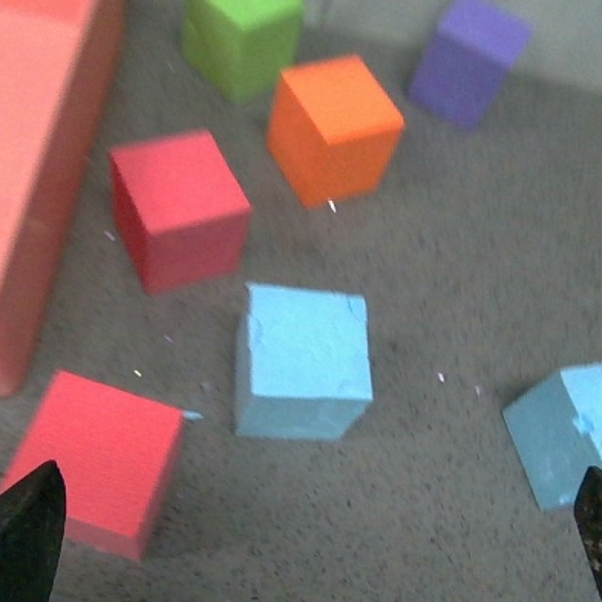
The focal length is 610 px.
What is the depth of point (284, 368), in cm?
29.1
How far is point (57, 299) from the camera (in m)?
0.357
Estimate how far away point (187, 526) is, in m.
0.312
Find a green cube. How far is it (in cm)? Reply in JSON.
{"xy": [238, 42], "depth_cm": 42.0}
